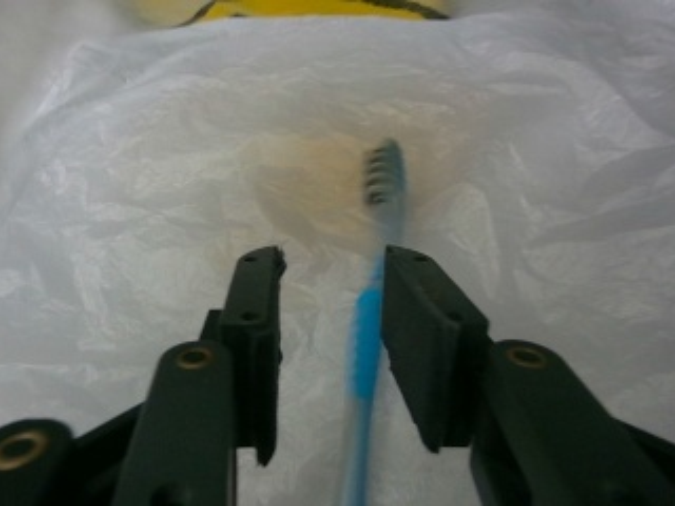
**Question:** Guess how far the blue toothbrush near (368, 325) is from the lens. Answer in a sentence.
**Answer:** The scene depth at the blue toothbrush near (368, 325) is 0.171 meters.

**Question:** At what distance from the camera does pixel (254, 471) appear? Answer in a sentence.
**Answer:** Seen from the camera, pixel (254, 471) lies at a depth of 0.149 meters.

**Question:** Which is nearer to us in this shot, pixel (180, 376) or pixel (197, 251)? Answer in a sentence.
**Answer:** Of pixel (180, 376) and pixel (197, 251), the lower depth value goes to pixel (180, 376).

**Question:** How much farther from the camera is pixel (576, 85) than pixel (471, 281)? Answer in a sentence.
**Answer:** Subtracting the depth of pixel (471, 281) from that of pixel (576, 85) gives 0.050 meters.

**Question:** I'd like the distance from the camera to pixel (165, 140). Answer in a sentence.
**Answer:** As far as I can tell, pixel (165, 140) is 0.228 meters from the camera.

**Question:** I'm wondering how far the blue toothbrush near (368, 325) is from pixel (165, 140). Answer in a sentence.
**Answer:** In the real scene, pixel (165, 140) and the blue toothbrush near (368, 325) are separated by 0.143 meters, point to point.

